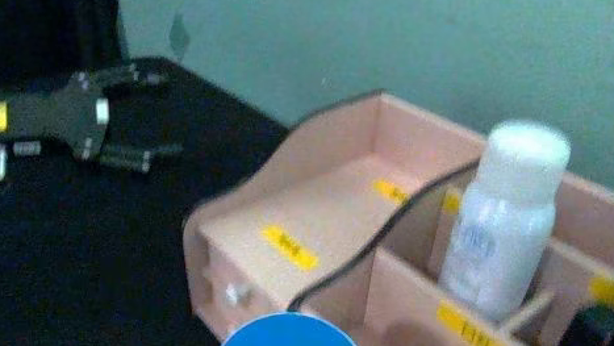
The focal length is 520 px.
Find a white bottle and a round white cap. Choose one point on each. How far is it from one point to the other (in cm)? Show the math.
White bottle: pixel (506, 217), depth ~ 23.8 cm
Round white cap: pixel (526, 154), depth ~ 22.4 cm
Offset across the image ~ 2.8 cm
Depth offset = 23.8 - 22.4 = 1.4 cm
Total distance = sqrt(offset across the image**2 + depth offset**2) = sqrt(2.8**2 + 1.4**2) = 3.1 cm
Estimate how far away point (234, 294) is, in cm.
33.5
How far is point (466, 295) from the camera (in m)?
0.268
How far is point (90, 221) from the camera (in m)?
0.500
